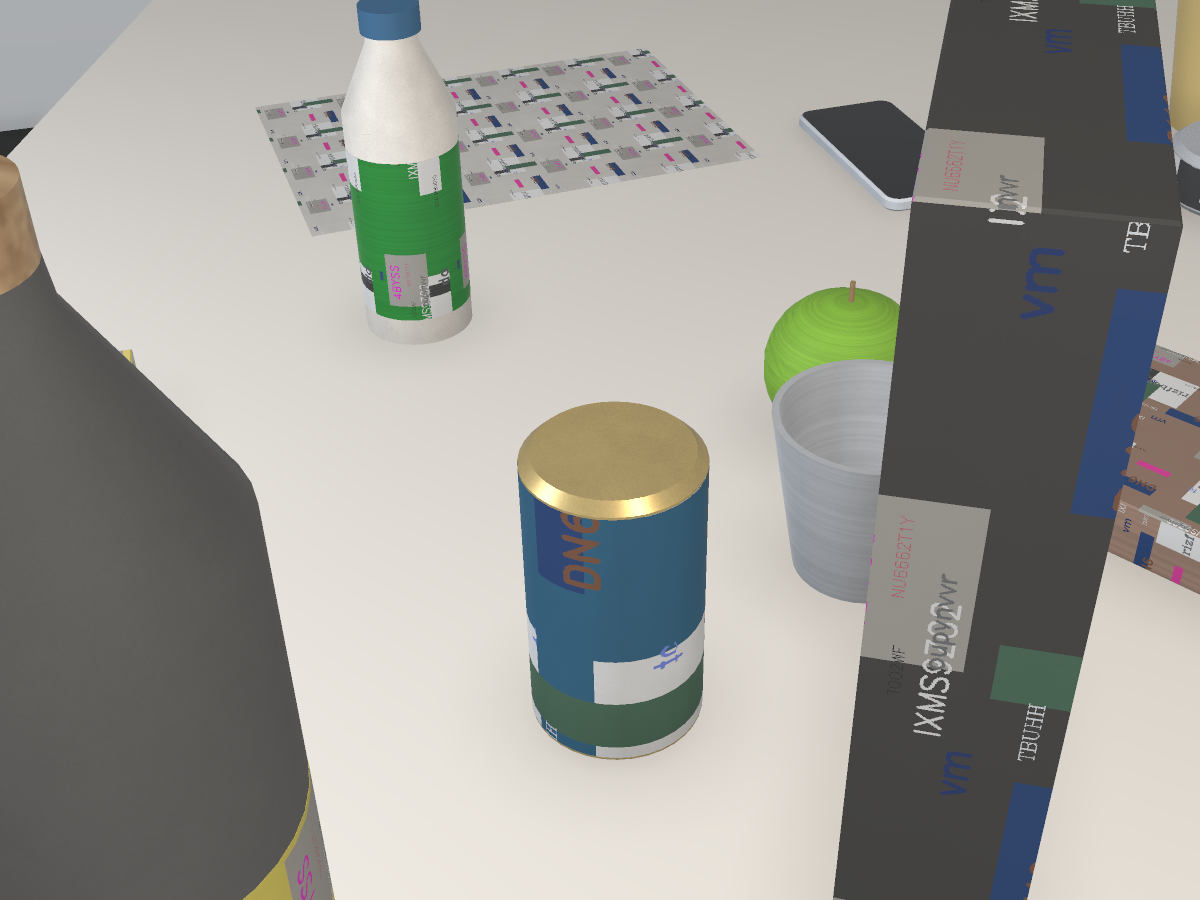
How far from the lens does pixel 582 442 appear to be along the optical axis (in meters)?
0.517

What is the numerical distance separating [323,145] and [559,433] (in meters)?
0.556

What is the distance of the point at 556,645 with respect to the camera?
1.747 ft

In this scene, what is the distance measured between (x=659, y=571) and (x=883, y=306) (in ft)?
0.785

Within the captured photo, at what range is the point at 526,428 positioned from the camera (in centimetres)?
73.8

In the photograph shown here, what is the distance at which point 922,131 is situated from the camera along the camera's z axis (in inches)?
39.08

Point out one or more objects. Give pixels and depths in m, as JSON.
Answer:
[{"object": "can", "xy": [615, 576], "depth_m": 0.504}, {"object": "phone", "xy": [871, 147], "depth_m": 0.974}]

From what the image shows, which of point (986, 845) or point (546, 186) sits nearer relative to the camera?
point (986, 845)

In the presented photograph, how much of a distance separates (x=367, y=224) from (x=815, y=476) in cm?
29.9

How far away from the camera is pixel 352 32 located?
46.64 inches

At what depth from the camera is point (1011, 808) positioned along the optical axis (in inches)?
14.97

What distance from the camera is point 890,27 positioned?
117.1 cm

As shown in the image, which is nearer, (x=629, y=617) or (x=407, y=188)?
(x=629, y=617)

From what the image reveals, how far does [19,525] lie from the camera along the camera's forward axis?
26.4 cm

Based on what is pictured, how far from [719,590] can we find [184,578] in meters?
0.380

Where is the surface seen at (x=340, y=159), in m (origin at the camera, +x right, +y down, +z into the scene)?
(-0.172, -0.192, 0.993)

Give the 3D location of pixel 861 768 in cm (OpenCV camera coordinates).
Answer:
(6.7, 8.2, 38.6)

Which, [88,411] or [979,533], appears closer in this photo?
[88,411]
